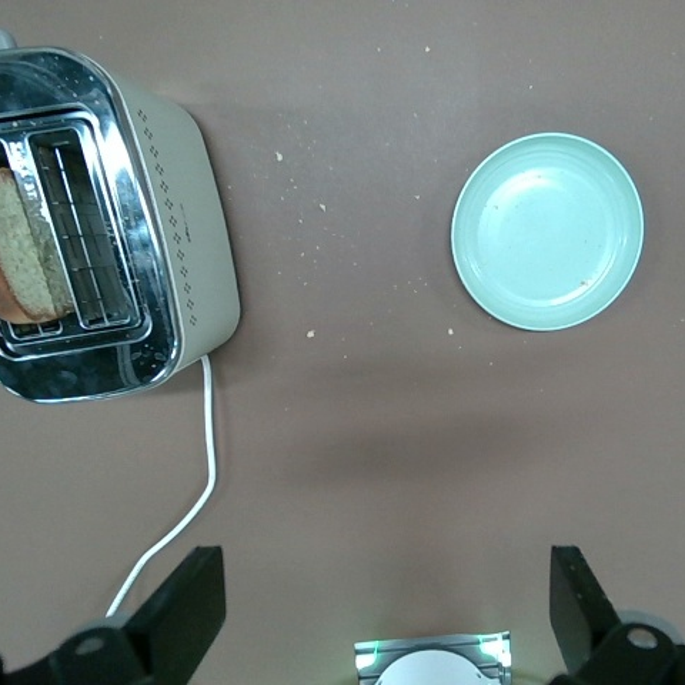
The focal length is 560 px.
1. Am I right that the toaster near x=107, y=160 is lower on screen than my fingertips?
no
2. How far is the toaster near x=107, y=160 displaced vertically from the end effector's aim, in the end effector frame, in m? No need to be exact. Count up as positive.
+0.17
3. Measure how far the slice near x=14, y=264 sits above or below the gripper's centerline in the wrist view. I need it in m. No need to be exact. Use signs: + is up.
+0.10
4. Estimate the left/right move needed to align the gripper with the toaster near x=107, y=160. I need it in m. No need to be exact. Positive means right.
-0.21
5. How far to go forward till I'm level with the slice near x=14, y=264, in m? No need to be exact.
0.21
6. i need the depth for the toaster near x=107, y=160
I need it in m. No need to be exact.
0.38
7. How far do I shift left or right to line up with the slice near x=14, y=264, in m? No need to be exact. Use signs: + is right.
-0.26
